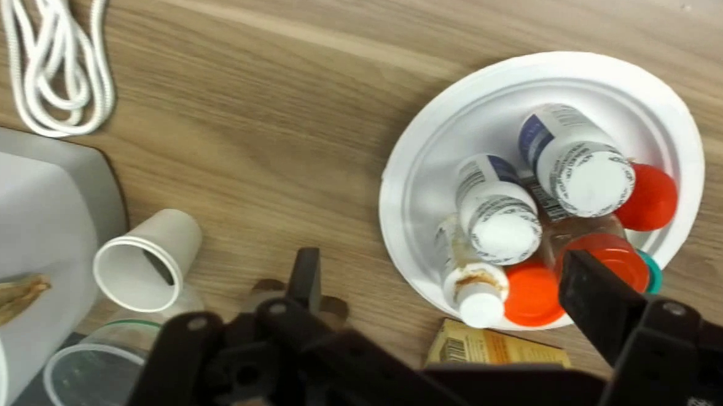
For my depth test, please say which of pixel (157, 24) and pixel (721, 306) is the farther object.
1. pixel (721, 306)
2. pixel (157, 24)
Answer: 1. pixel (721, 306)
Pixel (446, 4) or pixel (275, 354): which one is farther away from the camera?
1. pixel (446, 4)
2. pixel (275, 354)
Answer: 1. pixel (446, 4)
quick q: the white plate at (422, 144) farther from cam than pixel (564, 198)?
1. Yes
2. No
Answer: 1. Yes
